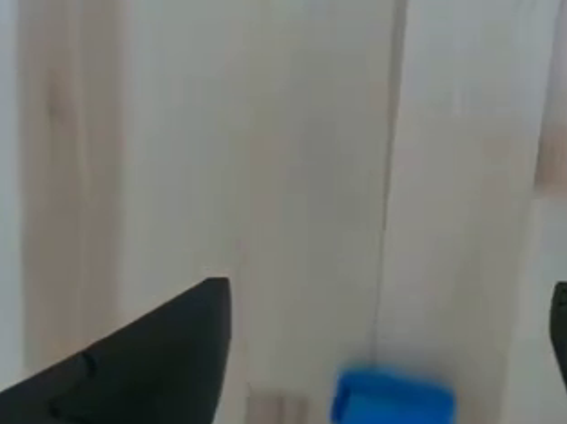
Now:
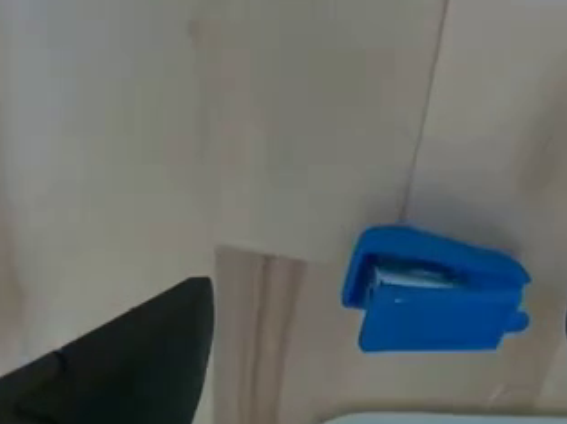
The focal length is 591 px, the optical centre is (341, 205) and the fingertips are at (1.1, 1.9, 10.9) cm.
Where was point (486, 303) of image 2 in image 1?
[428, 412]
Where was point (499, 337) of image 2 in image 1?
out of view
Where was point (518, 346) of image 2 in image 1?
out of view
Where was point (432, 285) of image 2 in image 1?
[388, 397]
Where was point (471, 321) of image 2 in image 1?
out of view
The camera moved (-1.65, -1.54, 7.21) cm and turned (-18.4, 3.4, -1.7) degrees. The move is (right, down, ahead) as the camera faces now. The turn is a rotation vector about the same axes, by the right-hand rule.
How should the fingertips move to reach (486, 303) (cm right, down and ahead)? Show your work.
Same point in image 1: (428, 412)
Lens distortion: small
Without the rotation = (428, 412) rotated by (18.4, -3.4, 1.7) degrees = (385, 215)
Shift in x = 385 − 486 = -101 px
Pixels from centre = 385 − 341 = 44 px
Depth = (focal length × move right − pixels from centre × move ahead) ÷ shift = (591 × (-1.65) − 44 × 7.21) ÷ (-101) = (-975.15 − 317.24) ÷ (-101) = -1292.39 ÷ (-101) = 12.8 cm
Right of the camera = (x − centre x) × depth ÷ focal length = (486 − 341) × 12.8 ÷ 591 = 3.1 cm
Down from the camera = (y − centre y) × depth ÷ focal length = (303 − 205) × 12.8 ÷ 591 = 2.1 cm
From the fingertips = (right, down, depth) − fingertips = (3.1, 2.1, 12.8) − (1.1, 1.9, 10.9) = (2.0, 0.2, 1.9) cm
If I closed now, would that point be between the fingertips? no
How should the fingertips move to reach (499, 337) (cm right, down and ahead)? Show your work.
Same point in image 1: out of view, so can't triangulate
Estimated depth ≈ 12.5 cm
Right of the camera = (x − centre x) × depth ÷ focal length = (499 − 341) × 12.5 ÷ 591 = 3.3 cm
Down from the camera = (y − centre y) × depth ÷ focal length = (337 − 205) × 12.5 ÷ 591 = 2.8 cm
From the fingertips = (right, down, depth) − fingertips = (3.3, 2.8, 12.5) − (1.1, 1.9, 10.9) = (2.2, 0.9, 1.6) cm
If I closed now, would that point be between the fingertips? maybe
